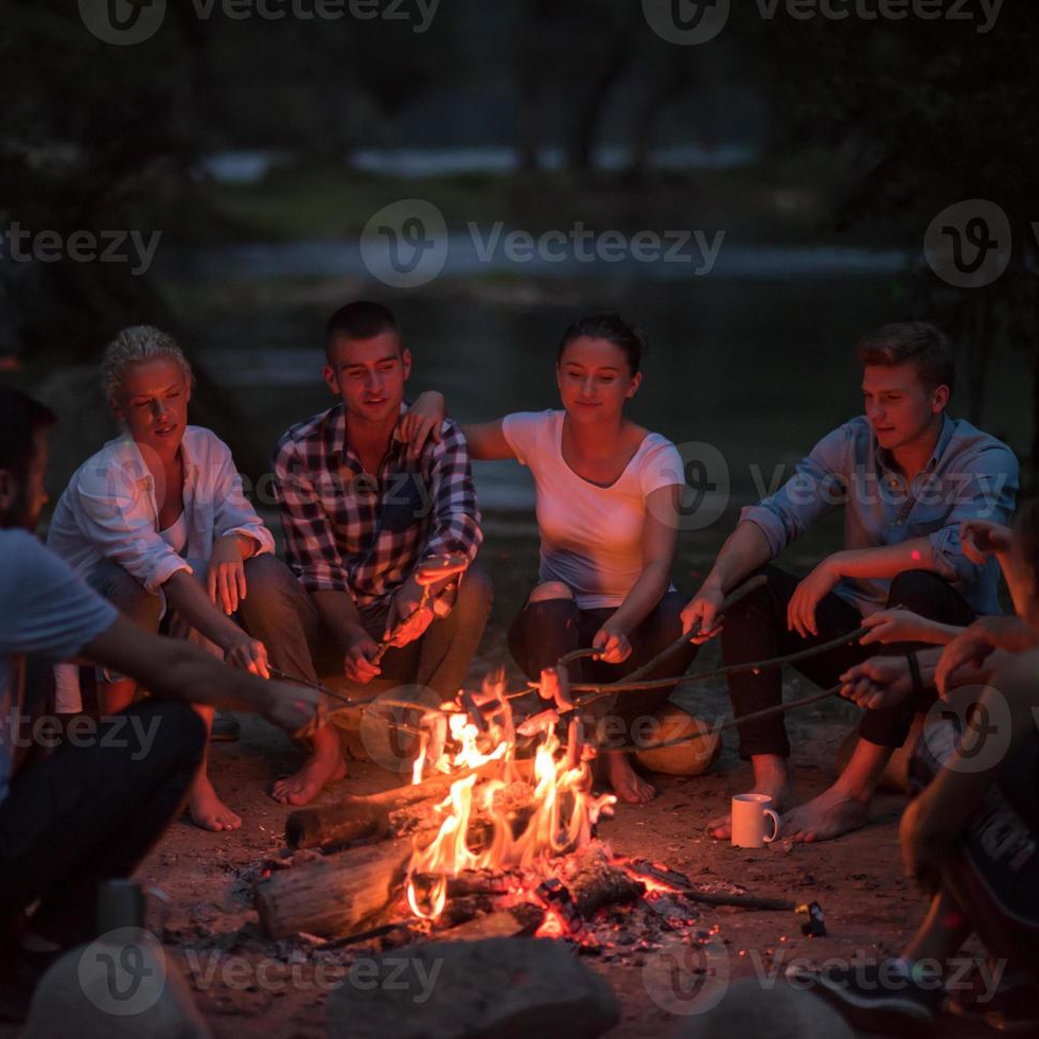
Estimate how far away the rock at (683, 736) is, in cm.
548.8
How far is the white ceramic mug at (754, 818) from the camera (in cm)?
484.4
